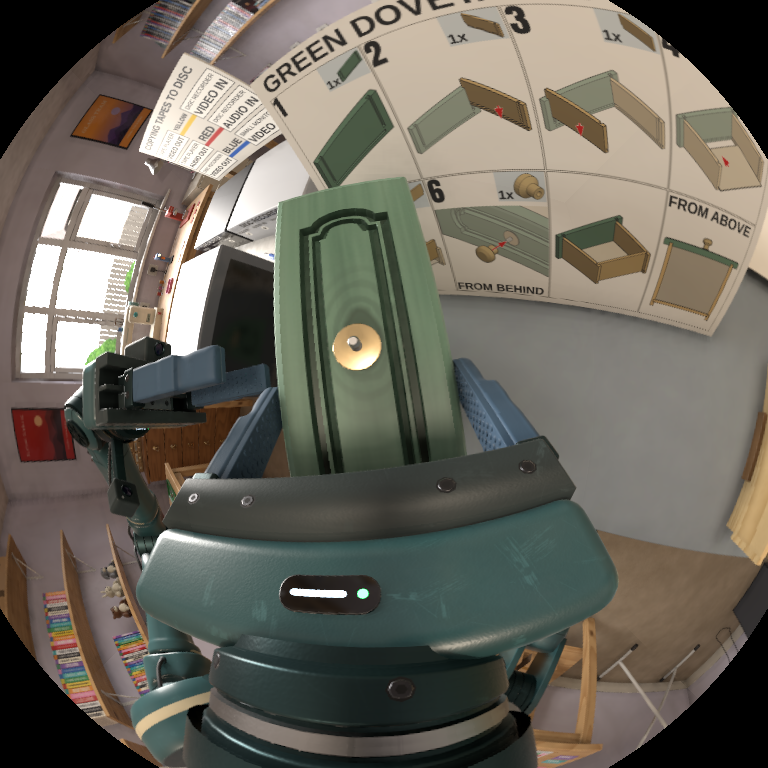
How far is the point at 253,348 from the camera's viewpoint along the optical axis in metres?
0.345

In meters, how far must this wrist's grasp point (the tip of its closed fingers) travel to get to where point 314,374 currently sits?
0.030

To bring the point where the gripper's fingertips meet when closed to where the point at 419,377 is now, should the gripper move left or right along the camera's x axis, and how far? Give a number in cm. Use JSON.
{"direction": "right", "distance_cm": 2.9}

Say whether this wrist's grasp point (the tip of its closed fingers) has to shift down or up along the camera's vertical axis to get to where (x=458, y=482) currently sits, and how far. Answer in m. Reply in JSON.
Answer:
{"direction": "down", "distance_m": 0.020}

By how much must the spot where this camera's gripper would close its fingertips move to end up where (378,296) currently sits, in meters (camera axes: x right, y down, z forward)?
(0.007, -0.051, -0.008)

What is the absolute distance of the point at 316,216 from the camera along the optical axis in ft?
0.505

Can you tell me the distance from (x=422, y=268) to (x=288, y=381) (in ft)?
0.328

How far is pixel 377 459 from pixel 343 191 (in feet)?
0.588

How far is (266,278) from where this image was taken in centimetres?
33.0

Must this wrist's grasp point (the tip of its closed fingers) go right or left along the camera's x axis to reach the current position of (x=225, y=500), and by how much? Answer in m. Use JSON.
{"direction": "left", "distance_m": 0.033}

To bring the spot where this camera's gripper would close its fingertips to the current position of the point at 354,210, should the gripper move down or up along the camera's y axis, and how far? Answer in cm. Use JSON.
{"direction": "up", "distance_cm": 12.0}

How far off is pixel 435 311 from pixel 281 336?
0.088 metres

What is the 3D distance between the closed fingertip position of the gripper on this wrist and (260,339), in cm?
26.7

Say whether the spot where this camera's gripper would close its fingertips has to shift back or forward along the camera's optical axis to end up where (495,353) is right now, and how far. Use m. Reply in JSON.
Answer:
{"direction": "forward", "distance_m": 0.115}

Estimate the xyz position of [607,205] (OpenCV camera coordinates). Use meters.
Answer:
(0.167, -0.134, 0.118)

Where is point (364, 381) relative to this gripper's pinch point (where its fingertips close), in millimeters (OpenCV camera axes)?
(0, -4, -13)

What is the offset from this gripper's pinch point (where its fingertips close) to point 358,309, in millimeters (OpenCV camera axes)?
(-4, -44, -8)

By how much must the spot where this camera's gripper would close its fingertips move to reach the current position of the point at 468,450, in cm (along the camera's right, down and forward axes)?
(10.4, 7.2, 12.9)

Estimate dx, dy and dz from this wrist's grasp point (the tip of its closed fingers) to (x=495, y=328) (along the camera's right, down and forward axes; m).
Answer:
(0.131, -0.062, 0.115)

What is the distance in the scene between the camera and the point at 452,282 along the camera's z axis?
27.1 cm
